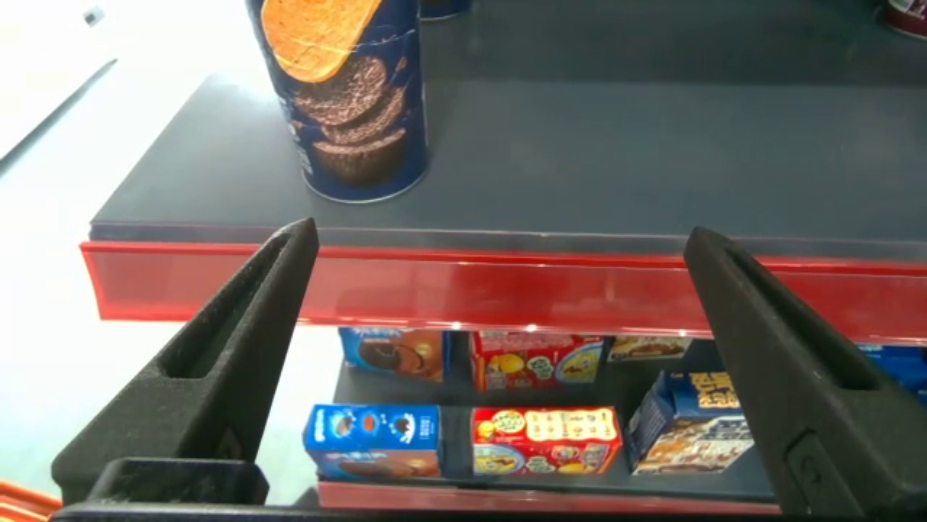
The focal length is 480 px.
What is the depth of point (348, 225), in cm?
21.9
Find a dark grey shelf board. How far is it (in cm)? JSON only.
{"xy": [642, 118], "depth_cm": 27.2}
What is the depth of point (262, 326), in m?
0.097
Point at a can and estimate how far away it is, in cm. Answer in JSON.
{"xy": [339, 45], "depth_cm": 17.7}
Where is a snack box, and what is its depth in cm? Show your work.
Position in the image: (532, 441)
Opposite edges: (472, 440), (620, 440)
Size in pixels = 620 - 472 = 148 px
Physical size ≈ 14.5 cm
Depth = focal length · physical size / size in pixels = 480 · 14.5 / 148 = 47.0 cm
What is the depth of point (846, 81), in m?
0.296
